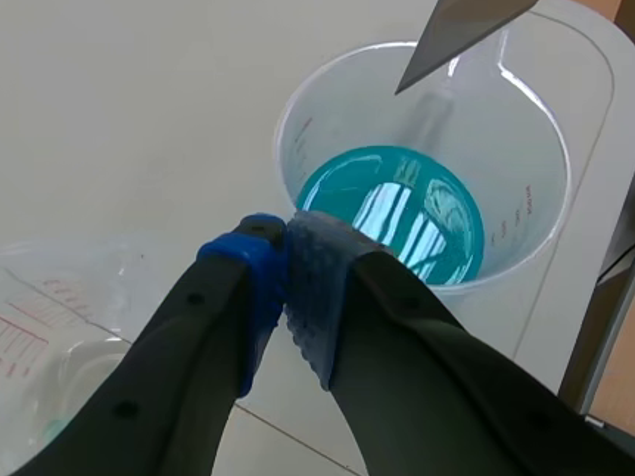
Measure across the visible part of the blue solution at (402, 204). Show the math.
True size ≈ 7.2 cm
Opposite edges: (329, 161), (482, 253)
Size in pixels = √((482 - 329)² + (253 - 161)²) = 179 px
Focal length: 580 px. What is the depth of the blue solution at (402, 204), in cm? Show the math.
Depth = focal length · true size / size in pixels = 580 · 7.2 / 179 = 23.3 cm
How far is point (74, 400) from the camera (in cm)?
24.4
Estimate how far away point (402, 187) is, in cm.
24.9
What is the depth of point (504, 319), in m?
0.25
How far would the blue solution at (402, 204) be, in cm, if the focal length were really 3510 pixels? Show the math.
Depth = focal length · true size / size in pixels = 3510 · 7.2 / 179 = 141.2 cm
